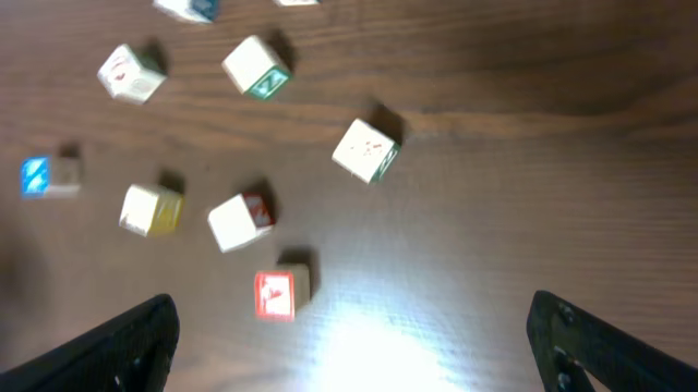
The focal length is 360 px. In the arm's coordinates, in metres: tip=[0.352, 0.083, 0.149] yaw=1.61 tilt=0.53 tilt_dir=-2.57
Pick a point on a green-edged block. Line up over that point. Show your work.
Green-edged block: pixel (269, 83)
Spot straight below the gripper: (411, 248)
Offset right in the picture ≈ -0.102 m
Offset up in the picture ≈ 0.121 m
Picture right, in the arm's axes = (cos(yaw), sin(yaw)) = (cos(1.61), sin(1.61)) = (-0.039, 0.999)
Picture up, in the arm's axes = (-sin(yaw), cos(yaw)) = (-0.999, -0.039)
Move = offset right · picture right + offset up · picture up = -0.102 · (-0.039, 0.999) + 0.121 · (-0.999, -0.039) = (-0.117, -0.107) m
New position = tip + move = (0.352, 0.083) + (-0.117, -0.107) = (0.235, -0.024) m
Length of the move = √((-0.117)² + (-0.107)²) = 0.159 m
Lined up already (within 0.02 m)? 0.159 ≥ 0.02, so no
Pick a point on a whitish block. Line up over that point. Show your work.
Whitish block: pixel (132, 77)
Spot straight below the gripper: (411, 248)
Offset right in the picture ≈ -0.216 m
Offset up in the picture ≈ 0.132 m
Picture right, in the arm's axes = (cos(yaw), sin(yaw)) = (cos(1.61), sin(1.61)) = (-0.039, 0.999)
Picture up, in the arm's axes = (-sin(yaw), cos(yaw)) = (-0.999, -0.039)
Move = offset right · picture right + offset up · picture up = -0.216 · (-0.039, 0.999) + 0.132 · (-0.999, -0.039) = (-0.123, -0.221) m
New position = tip + move = (0.352, 0.083) + (-0.123, -0.221) = (0.229, -0.138) m
Length of the move = √((-0.123)² + (-0.221)²) = 0.253 m
Lined up already (within 0.02 m)? 0.253 ≥ 0.02, so no
